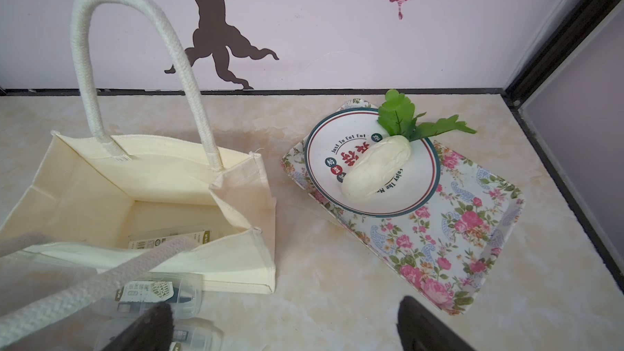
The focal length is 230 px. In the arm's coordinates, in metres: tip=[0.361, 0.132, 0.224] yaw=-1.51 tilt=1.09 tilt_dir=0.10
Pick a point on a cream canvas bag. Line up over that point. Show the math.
Cream canvas bag: pixel (117, 187)
Where the gripper would land: (300, 344)
Offset right in the image ≈ -0.238 m
Offset up in the image ≈ 0.160 m
Image right, in the arm's axes = (cos(yaw), sin(yaw)) = (cos(-1.51), sin(-1.51)) = (0.061, -0.998)
Image up, in the arm's axes = (-sin(yaw), cos(yaw)) = (0.998, 0.061)
Move = offset right * image right + offset up * image up = -0.238 * (0.061, -0.998) + 0.160 * (0.998, 0.061) = (0.145, 0.247) m
New position = tip + move = (0.361, 0.132) + (0.145, 0.247) = (0.506, 0.379) m
Length of the move = sqrt(0.145^2 + 0.247^2) = 0.286 m
Already lined up (within 0.02 m)? 0.286 >= 0.02, so no
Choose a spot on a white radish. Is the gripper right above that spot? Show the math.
White radish: pixel (386, 157)
Where the gripper would land: (300, 344)
Offset right in the image ≈ 0.129 m
Offset up in the image ≈ 0.204 m
Image right, in the arm's axes = (cos(yaw), sin(yaw)) = (cos(-1.51), sin(-1.51)) = (0.061, -0.998)
Image up, in the arm's axes = (-sin(yaw), cos(yaw)) = (0.998, 0.061)
Move = offset right * image right + offset up * image up = 0.129 * (0.061, -0.998) + 0.204 * (0.998, 0.061) = (0.211, -0.116) m
New position = tip + move = (0.361, 0.132) + (0.211, -0.116) = (0.572, 0.016) m
Length of the move = sqrt(0.211^2 + (-0.116)^2) = 0.241 m
Lined up (within 0.02 m)? 0.241 >= 0.02, so no
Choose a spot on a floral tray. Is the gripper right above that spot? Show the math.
Floral tray: pixel (441, 244)
Where the gripper would land: (300, 344)
Offset right in the image ≈ 0.193 m
Offset up in the image ≈ 0.105 m
Image right, in the arm's axes = (cos(yaw), sin(yaw)) = (cos(-1.51), sin(-1.51)) = (0.061, -0.998)
Image up, in the arm's axes = (-sin(yaw), cos(yaw)) = (0.998, 0.061)
Move = offset right * image right + offset up * image up = 0.193 * (0.061, -0.998) + 0.105 * (0.998, 0.061) = (0.117, -0.186) m
New position = tip + move = (0.361, 0.132) + (0.117, -0.186) = (0.478, -0.054) m
Length of the move = sqrt(0.117^2 + (-0.186)^2) = 0.220 m
Lined up (within 0.02 m)? 0.220 >= 0.02, so no
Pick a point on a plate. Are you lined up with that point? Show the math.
Plate: pixel (349, 131)
Where the gripper would land: (300, 344)
Offset right in the image ≈ 0.096 m
Offset up in the image ≈ 0.292 m
Image right, in the arm's axes = (cos(yaw), sin(yaw)) = (cos(-1.51), sin(-1.51)) = (0.061, -0.998)
Image up, in the arm's axes = (-sin(yaw), cos(yaw)) = (0.998, 0.061)
Move = offset right * image right + offset up * image up = 0.096 * (0.061, -0.998) + 0.292 * (0.998, 0.061) = (0.297, -0.078) m
New position = tip + move = (0.361, 0.132) + (0.297, -0.078) = (0.658, 0.054) m
Length of the move = sqrt(0.297^2 + (-0.078)^2) = 0.307 m
Lined up (within 0.02 m)? 0.307 >= 0.02, so no
